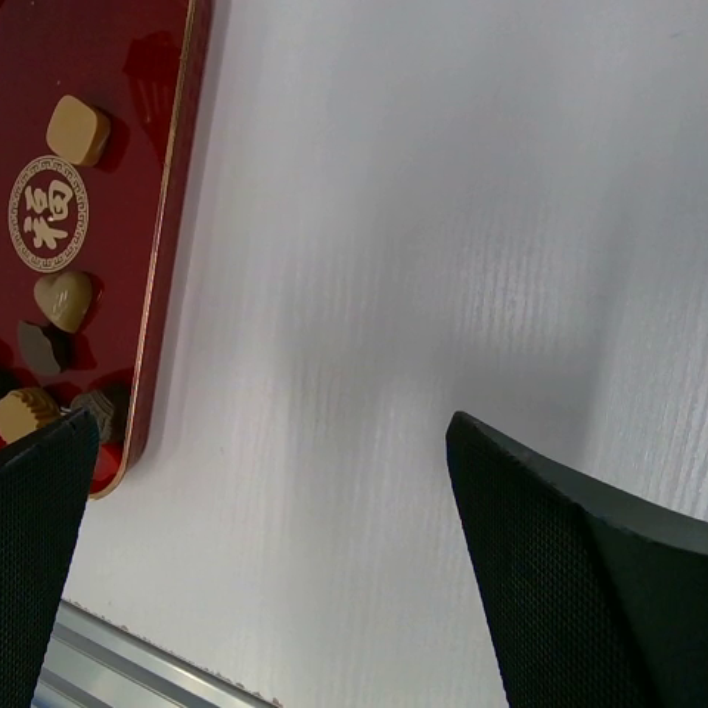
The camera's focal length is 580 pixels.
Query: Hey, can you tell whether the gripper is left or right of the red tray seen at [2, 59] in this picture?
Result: right
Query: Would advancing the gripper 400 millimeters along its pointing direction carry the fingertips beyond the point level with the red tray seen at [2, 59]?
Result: yep
